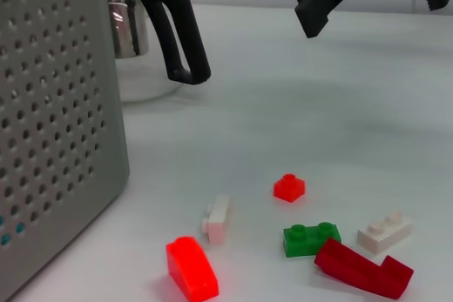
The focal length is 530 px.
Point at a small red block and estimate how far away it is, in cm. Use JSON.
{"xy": [289, 187], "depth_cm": 35.3}
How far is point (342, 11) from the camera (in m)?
0.829
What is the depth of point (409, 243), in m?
0.312
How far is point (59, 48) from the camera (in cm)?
27.4
